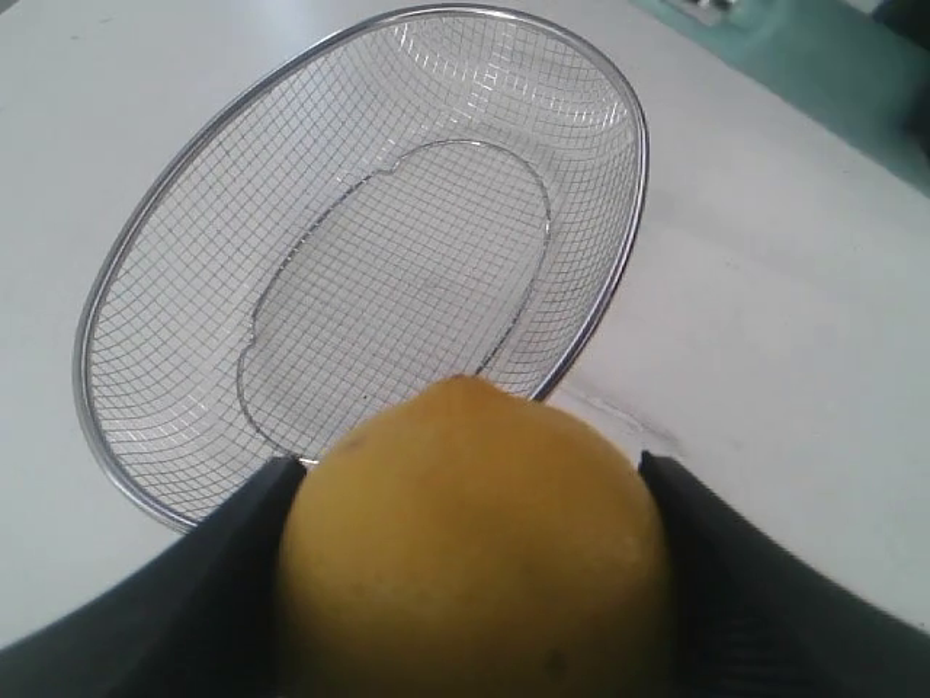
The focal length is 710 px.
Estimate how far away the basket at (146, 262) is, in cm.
31.1
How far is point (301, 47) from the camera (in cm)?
46.9
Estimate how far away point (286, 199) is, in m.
0.39
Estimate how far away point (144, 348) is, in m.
0.32
